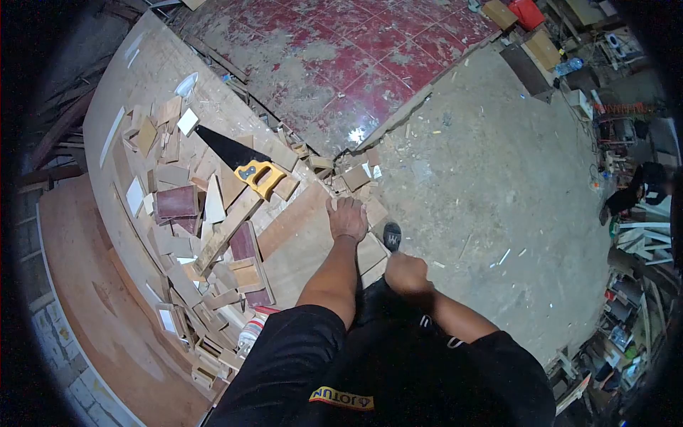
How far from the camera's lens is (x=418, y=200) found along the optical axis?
134.4 centimetres

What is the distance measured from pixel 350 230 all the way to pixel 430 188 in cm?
92.9

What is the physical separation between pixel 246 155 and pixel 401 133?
974 millimetres

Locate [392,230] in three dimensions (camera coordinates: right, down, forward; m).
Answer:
(0.243, 0.057, 1.368)

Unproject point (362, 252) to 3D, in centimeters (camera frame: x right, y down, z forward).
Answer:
(2.6, 9.0, 63.1)

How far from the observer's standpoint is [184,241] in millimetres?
662

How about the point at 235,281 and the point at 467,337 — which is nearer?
the point at 467,337

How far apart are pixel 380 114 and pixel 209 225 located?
3.335ft

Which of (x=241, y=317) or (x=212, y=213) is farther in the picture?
(x=241, y=317)

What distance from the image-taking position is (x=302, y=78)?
3.534ft

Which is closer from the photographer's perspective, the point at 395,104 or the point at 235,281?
the point at 235,281

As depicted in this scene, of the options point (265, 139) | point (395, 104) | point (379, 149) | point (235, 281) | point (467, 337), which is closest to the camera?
point (467, 337)

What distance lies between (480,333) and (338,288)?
0.31 m

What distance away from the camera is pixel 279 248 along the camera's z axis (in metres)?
0.64

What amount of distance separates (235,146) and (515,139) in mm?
1732

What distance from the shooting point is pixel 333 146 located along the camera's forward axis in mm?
1177

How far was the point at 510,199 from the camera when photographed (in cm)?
132.4

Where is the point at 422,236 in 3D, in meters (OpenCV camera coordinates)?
(0.453, 0.101, 1.401)

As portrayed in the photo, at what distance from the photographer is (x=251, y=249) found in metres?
0.62

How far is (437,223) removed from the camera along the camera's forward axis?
1.37 m

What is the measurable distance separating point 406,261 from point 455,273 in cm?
122.3

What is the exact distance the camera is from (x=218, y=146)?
0.60m

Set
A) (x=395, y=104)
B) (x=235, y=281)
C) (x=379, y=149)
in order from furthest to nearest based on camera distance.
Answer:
(x=379, y=149)
(x=395, y=104)
(x=235, y=281)
